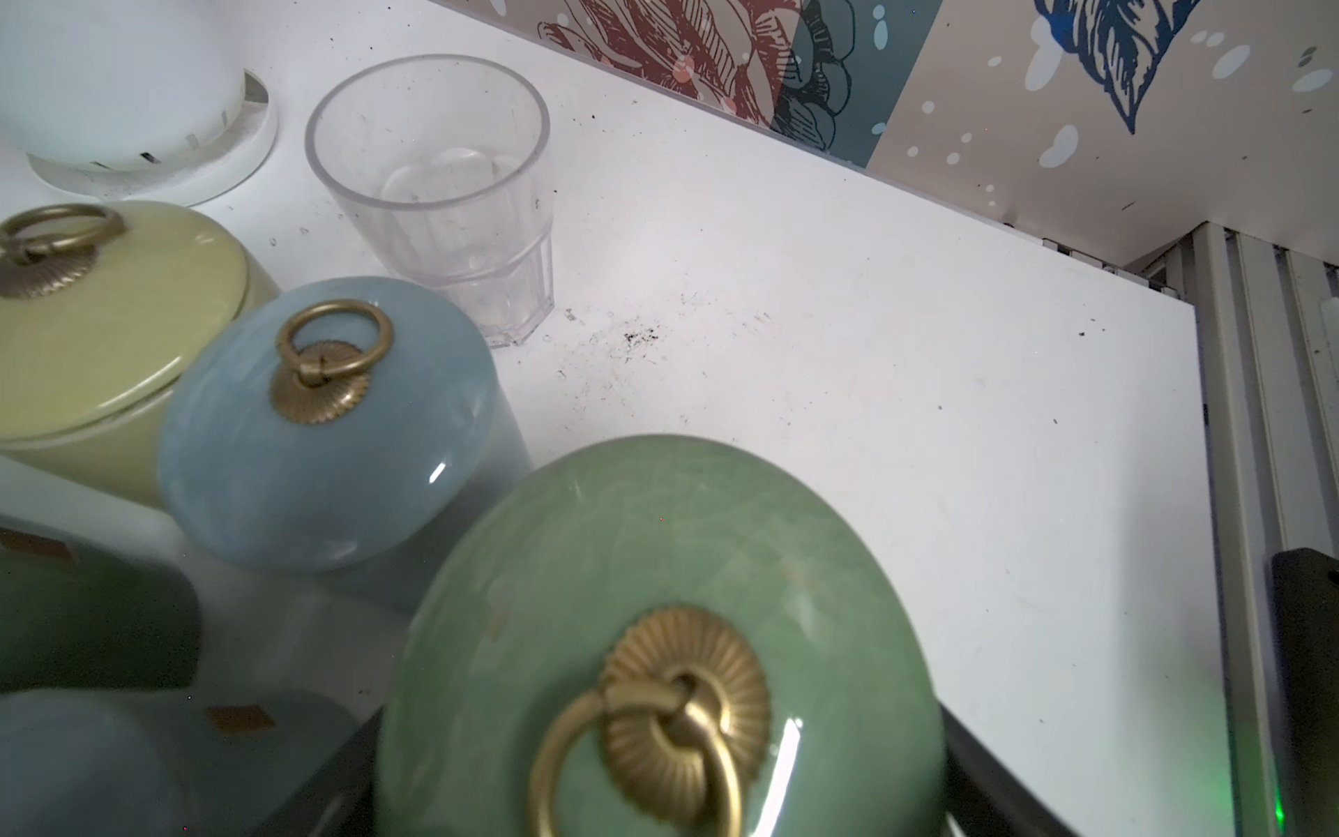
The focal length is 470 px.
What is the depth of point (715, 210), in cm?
28.9
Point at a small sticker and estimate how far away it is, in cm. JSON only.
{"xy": [234, 719], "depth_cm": 11.3}
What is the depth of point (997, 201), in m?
0.366
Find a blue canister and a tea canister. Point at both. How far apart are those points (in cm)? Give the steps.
Blue canister: pixel (341, 446), depth ≈ 10.9 cm
Tea canister: pixel (662, 664), depth ≈ 6.2 cm
Offset in the image plane ≈ 7.8 cm
Depth offset = 10.9 - 6.2 = 4.7 cm
Distance = sqrt(offset in the image plane^2 + depth offset^2) = sqrt(7.8^2 + 4.7^2) = 9.1 cm
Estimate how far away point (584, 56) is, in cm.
43.2
